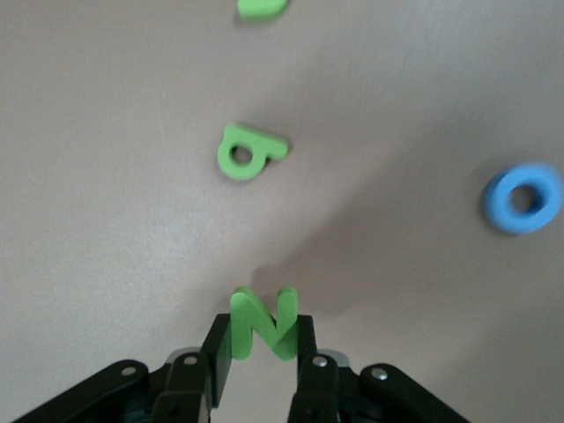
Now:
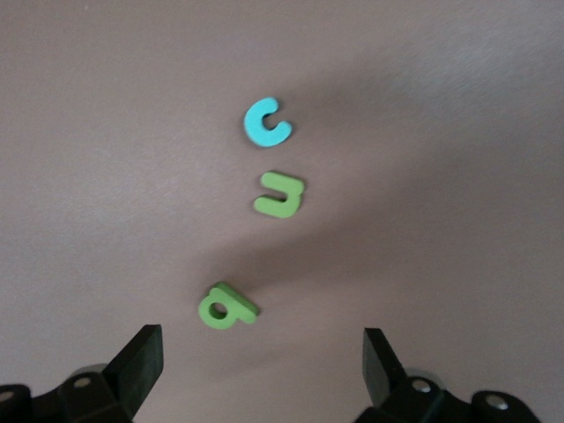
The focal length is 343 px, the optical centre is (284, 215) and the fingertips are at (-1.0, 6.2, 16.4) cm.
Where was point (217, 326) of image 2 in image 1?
[245, 176]
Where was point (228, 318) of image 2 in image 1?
[255, 161]
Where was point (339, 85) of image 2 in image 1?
out of view
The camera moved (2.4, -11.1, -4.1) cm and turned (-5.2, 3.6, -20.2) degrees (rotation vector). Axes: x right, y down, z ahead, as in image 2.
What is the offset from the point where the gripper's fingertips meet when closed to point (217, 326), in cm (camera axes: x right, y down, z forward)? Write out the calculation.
Same point in image 1: (245, 176)
Lens distortion: small
Without the rotation = (245, 176) rotated by (5.2, -3.6, 20.2) degrees = (244, 129)
Parallax in y = 129 - 326 = -197 px
Pixels from centre = 129 - 215 = -86 px
Depth = (focal length · move down - pixels from centre · move ahead) / parallax = (343 · (-11.1) - (-86) · (-4.1)) / (-197) = (-3807.3 - 352.6) / (-197) = -4159.9 / (-197) = 21.1 cm
Right of the camera = (x - centre x) · depth / focal length = (217 - 284) · 21.1 / 343 = -4.1 cm
Down from the camera = (y - centre y) · depth / focal length = (326 - 215) · 21.1 / 343 = 6.8 cm
Offset = (right, down, depth) - fingertips = (-4.1, 6.8, 21.1) - (-1.0, 6.2, 16.4) = (-3.1, 0.6, 4.7) cm
Between the fingers? no
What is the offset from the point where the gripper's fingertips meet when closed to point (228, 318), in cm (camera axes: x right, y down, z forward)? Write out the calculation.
Same point in image 1: (255, 161)
Lens distortion: small
Without the rotation = (255, 161) rotated by (5.2, -3.6, 20.2) degrees = (259, 118)
Parallax in y = 118 - 318 = -200 px
Pixels from centre = 118 - 215 = -97 px
Depth = (focal length · move down - pixels from centre · move ahead) / parallax = (343 · (-11.1) - (-97) · (-4.1)) / (-200) = (-3807.3 - 397.7) / (-200) = -4205 / (-200) = 21.0 cm
Right of the camera = (x - centre x) · depth / focal length = (228 - 284) · 21.0 / 343 = -3.4 cm
Down from the camera = (y - centre y) · depth / focal length = (318 - 215) · 21.0 / 343 = 6.3 cm
Offset = (right, down, depth) - fingertips = (-3.4, 6.3, 21.0) - (-1.0, 6.2, 16.4) = (-2.4, 0.1, 4.6) cm
Between the fingers? no
